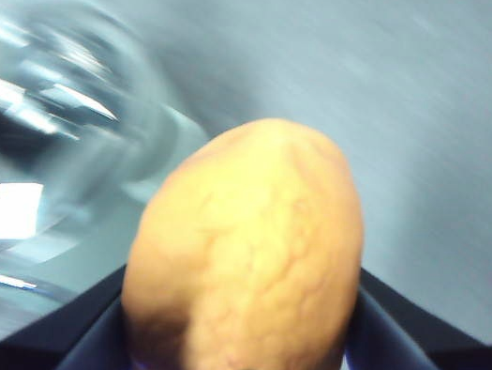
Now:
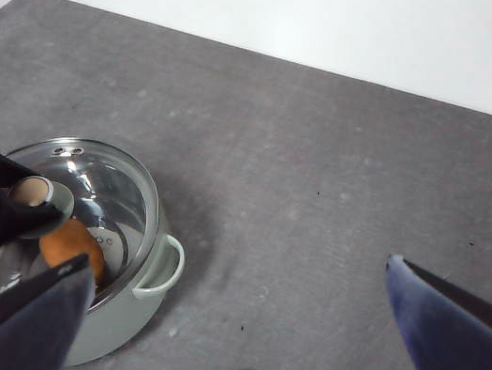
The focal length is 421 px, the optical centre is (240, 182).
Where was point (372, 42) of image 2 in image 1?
out of view
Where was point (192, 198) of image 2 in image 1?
[223, 74]
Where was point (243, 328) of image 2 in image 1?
hidden
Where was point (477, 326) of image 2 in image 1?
on the gripper
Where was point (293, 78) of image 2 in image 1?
out of view
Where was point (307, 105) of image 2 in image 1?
out of view
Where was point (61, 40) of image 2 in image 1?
out of view
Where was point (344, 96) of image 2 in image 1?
out of view
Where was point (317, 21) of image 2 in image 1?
out of view
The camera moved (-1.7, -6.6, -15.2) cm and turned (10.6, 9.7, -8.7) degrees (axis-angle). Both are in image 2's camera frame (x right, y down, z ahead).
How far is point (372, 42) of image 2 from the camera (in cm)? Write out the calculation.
In image 1: out of view, so can't triangulate
Depth by eye ≈ 75.9 cm
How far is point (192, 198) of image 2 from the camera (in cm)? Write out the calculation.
In image 1: (223, 74)
Lens distortion: small
Corrected for the turn = (223, 74) rotated by (-10.6, -9.7, 8.7) degrees = (163, 146)
Shift in y = 146 − 198 = -52 px
Pixels from centre = 146 − 182 = -36 px
Depth = (focal length × move down − pixels from centre × move ahead) ÷ shift = (421 × (-6.6) − (-36) × (-15.2)) ÷ (-52) = (-2778.6 − 547.2) ÷ (-52) = -3325.8 ÷ (-52) = 64.0 cm
